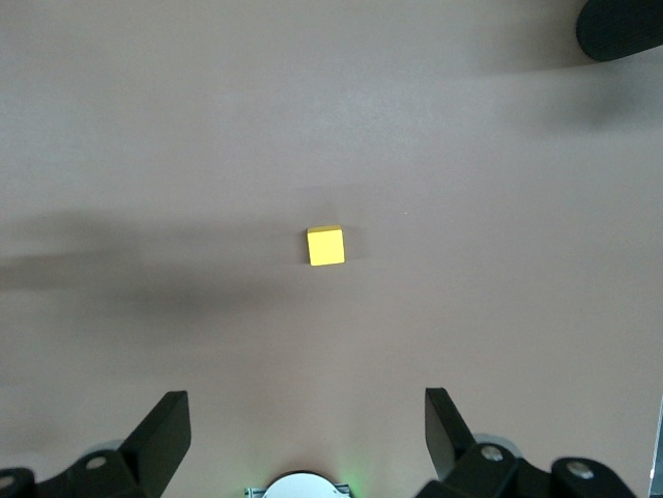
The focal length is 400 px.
the block seen at (x=326, y=246) distance from lens	57.8 cm
the spot at (x=640, y=91) z-depth	59.4 cm
distance from the spot at (x=370, y=349) to the block seen at (x=326, y=246)	20.5 cm
